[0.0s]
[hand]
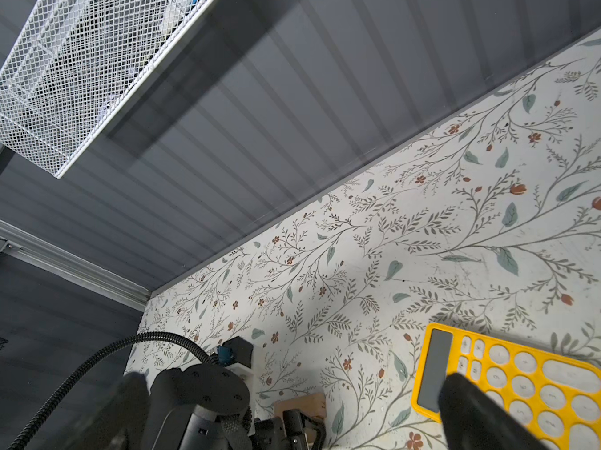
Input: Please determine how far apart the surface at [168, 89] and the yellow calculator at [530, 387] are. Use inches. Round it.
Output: Close to 23 in.
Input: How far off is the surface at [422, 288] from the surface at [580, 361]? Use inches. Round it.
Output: 6 in
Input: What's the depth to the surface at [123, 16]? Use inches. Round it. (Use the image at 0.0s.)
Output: Somewhere near 14 in.
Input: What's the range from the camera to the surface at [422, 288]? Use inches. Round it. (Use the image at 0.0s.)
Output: The camera is 15 in from the surface at [422, 288].
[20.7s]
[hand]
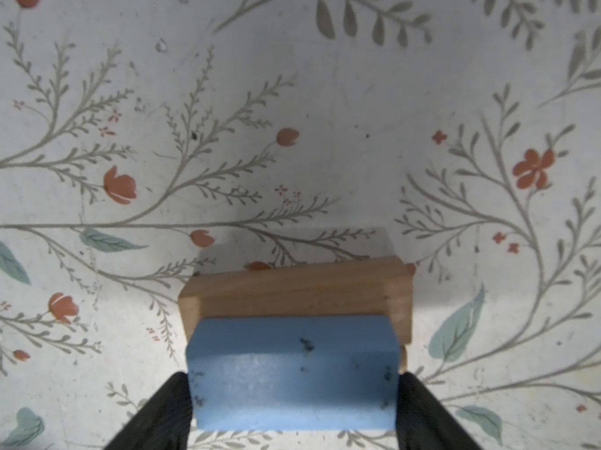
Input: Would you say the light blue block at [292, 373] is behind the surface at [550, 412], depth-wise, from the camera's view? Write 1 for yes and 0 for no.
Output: 0
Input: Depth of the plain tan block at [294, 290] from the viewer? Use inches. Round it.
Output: Depth: 4 in.
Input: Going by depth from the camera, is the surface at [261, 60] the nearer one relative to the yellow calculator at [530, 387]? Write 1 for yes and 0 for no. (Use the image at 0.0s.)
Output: 0
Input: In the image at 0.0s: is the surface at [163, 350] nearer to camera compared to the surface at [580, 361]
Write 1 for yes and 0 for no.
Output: 0
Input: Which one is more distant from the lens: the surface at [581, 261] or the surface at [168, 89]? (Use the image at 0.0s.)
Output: The surface at [168, 89], by depth.
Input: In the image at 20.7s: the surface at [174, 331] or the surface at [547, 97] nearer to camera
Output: The surface at [547, 97], it seems.
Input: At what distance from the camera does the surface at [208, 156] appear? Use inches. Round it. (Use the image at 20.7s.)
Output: It's roughly 4 in from the lens.
